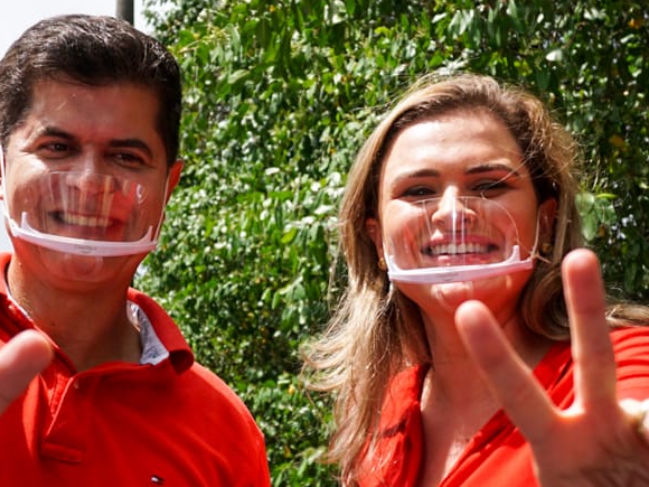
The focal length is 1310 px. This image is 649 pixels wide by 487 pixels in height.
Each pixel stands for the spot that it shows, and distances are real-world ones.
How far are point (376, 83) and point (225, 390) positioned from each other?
367cm

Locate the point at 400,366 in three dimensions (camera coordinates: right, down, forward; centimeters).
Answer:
(14, 22, 237)

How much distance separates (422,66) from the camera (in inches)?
203

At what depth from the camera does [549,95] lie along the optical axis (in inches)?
181

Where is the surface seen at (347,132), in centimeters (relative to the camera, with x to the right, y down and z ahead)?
(9, -45, 535)

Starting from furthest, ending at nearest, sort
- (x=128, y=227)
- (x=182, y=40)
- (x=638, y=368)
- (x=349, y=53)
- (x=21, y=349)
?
1. (x=349, y=53)
2. (x=182, y=40)
3. (x=128, y=227)
4. (x=638, y=368)
5. (x=21, y=349)

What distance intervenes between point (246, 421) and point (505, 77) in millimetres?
2887

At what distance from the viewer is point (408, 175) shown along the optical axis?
213 cm

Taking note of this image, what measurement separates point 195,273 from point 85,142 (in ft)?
24.6

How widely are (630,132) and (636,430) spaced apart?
3.69 meters

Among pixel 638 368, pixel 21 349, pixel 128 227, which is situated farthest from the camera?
pixel 128 227

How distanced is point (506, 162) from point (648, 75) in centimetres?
269

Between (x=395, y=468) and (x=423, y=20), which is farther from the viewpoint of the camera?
(x=423, y=20)

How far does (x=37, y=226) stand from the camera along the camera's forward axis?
2.00 meters

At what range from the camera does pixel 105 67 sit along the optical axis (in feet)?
6.76

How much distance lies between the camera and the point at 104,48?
206cm

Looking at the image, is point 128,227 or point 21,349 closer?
point 21,349

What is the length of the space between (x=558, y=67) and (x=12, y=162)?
290cm

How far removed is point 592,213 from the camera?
362 cm

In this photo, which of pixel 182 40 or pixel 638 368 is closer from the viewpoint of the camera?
pixel 638 368

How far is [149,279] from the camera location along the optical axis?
10.8 meters

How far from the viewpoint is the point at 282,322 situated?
517 centimetres

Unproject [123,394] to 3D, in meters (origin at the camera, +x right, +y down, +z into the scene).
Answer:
(-0.31, 0.23, 1.99)
